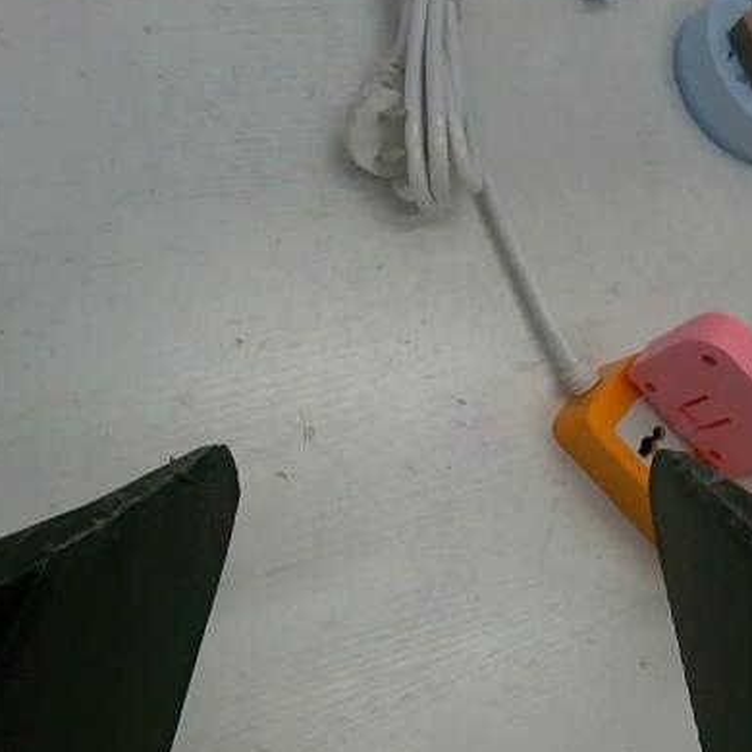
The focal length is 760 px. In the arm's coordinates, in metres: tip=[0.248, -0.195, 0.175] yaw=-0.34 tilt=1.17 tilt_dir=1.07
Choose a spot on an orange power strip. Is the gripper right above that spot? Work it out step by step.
Orange power strip: at (608, 446)
Spot straight below the gripper: (309, 521)
Offset right in the picture ≈ 0.115 m
Offset up in the picture ≈ 0.031 m
Picture right, in the arm's axes = (cos(yaw), sin(yaw)) = (cos(-0.34), sin(-0.34)) = (0.943, -0.333)
Picture up, in the arm's axes = (-sin(yaw), cos(yaw)) = (0.333, 0.943)
Move = offset right × picture right + offset up × picture up = 0.115 × (0.943, -0.333) + 0.031 × (0.333, 0.943) = (0.119, -0.009) m
Target = tip + move = (0.248, -0.195) + (0.119, -0.009) = (0.367, -0.204) m
Distance to move = √(0.119² + (-0.009)²) = 0.119 m
Lined up (within 0.02 m)? 0.119 ≥ 0.02, so no
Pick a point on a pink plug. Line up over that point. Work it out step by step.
Pink plug: at (722, 394)
Spot straight below the gripper: (309, 521)
Offset right in the picture ≈ 0.139 m
Offset up in the picture ≈ 0.045 m
Picture right, in the arm's axes = (cos(yaw), sin(yaw)) = (cos(-0.34), sin(-0.34)) = (0.943, -0.333)
Picture up, in the arm's axes = (-sin(yaw), cos(yaw)) = (0.333, 0.943)
Move = offset right × picture right + offset up × picture up = 0.139 × (0.943, -0.333) + 0.045 × (0.333, 0.943) = (0.146, -0.004) m
Target = tip + move = (0.248, -0.195) + (0.146, -0.004) = (0.394, -0.199) m
Distance to move = √(0.146² + (-0.004)²) = 0.146 m
Lined up already (within 0.02 m)? 0.146 ≥ 0.02, so no
